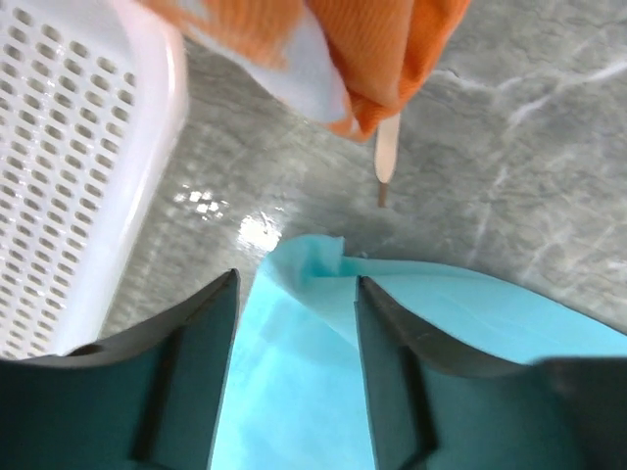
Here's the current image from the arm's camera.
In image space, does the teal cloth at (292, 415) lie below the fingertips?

Yes.

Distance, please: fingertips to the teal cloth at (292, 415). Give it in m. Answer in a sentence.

The teal cloth at (292, 415) sits 0.147 metres from the gripper's fingertips.

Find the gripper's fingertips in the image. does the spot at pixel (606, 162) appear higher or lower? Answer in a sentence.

In the image, the spot at pixel (606, 162) appears higher than the gripper's fingertips.

